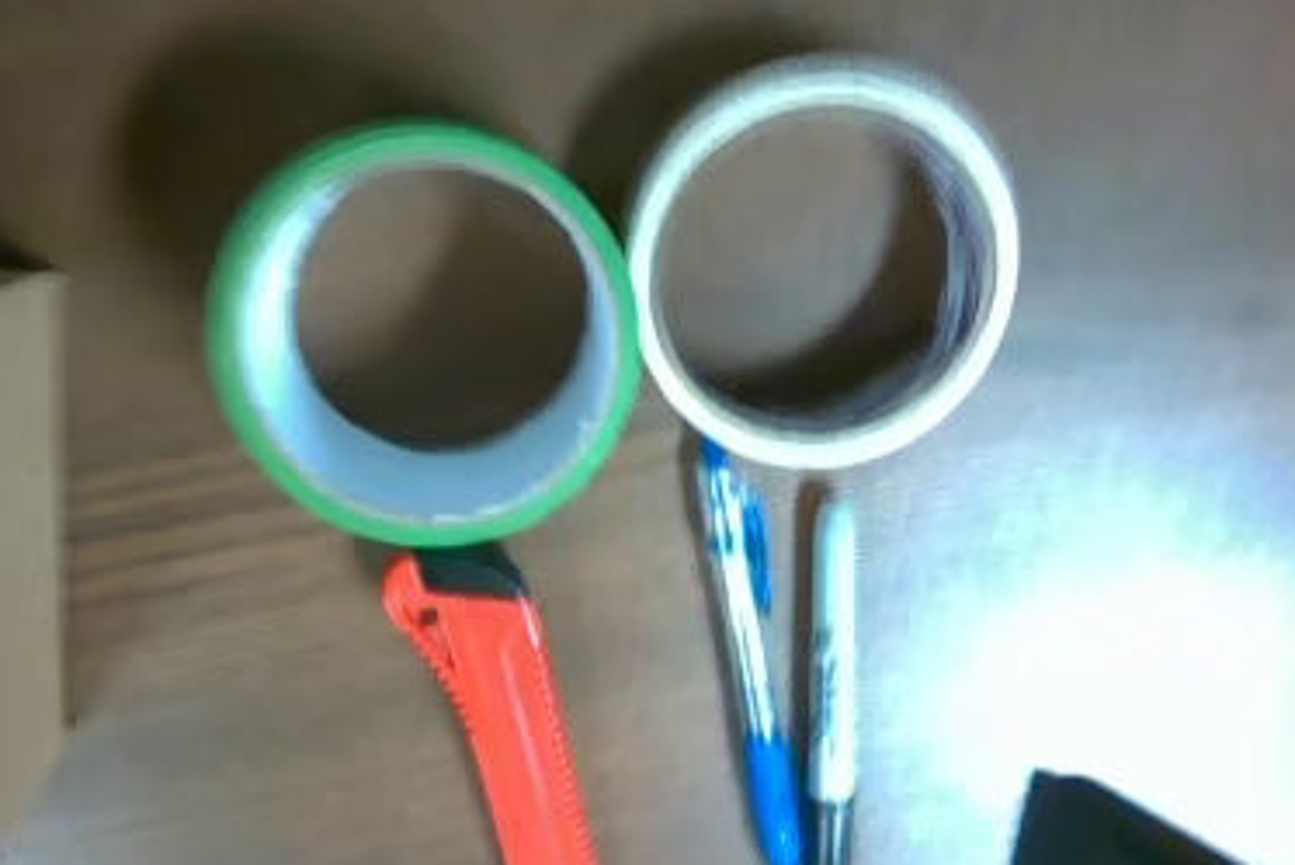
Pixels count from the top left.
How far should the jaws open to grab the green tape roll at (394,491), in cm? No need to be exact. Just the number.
9
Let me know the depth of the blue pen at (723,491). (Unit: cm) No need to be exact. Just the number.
29
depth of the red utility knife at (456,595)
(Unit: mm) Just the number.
290
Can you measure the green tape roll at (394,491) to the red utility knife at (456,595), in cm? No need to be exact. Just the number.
4
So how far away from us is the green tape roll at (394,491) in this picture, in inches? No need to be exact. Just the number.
10
